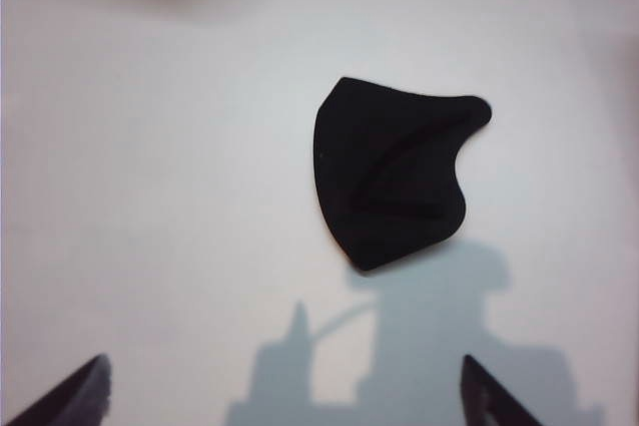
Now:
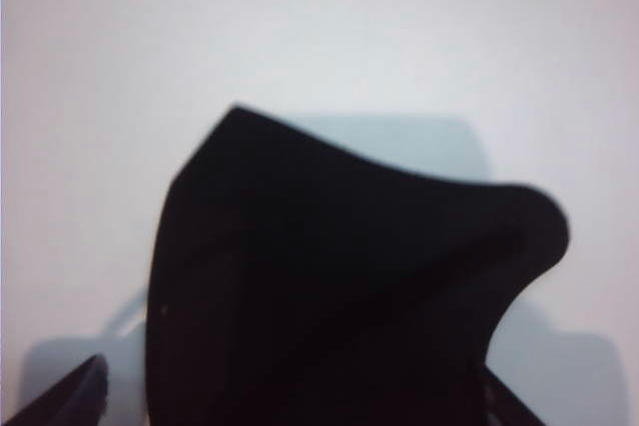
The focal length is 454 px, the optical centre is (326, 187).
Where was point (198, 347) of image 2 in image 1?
[334, 172]
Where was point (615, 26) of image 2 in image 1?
[517, 28]
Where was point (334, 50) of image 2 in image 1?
[383, 52]
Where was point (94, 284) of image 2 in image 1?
[287, 153]
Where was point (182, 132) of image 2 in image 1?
[319, 92]
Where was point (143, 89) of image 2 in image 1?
[301, 76]
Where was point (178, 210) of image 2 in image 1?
[320, 122]
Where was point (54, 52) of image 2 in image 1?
[263, 66]
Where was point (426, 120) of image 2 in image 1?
[428, 77]
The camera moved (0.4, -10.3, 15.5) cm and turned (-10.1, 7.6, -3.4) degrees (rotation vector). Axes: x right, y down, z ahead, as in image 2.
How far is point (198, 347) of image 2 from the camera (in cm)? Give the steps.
Match in image 1: (334, 172)
Lens distortion: small
Corrected for the turn = (334, 172) rotated by (10.1, -7.6, 3.4) degrees = (276, 89)
Shift in y = 89 - 347 = -258 px
Pixels from centre = 89 - 187 = -98 px
Depth = (focal length × move down - pixels from centre × move ahead) / shift = (454 × (-10.3) - (-98) × 15.5) / (-258) = (-4676.2 - (-1519)) / (-258) = -3157.2 / (-258) = 12.2 cm
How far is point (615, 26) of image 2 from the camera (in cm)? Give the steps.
Match in image 1: (517, 28)
Lens distortion: small
Corrected for the turn = (517, 28) rotated by (10.1, -7.6, 3.4) degrees = (473, -48)
Shift in x = 473 - 615 = -142 px
Pixels from centre = 473 - 326 = 147 px
Depth = (focal length × move right - pixels from centre × move ahead) / shift = (454 × 0.4 - 147 × 15.5) / (-142) = (181.6 - 2278.5) / (-142) = -2096.9 / (-142) = 14.8 cm
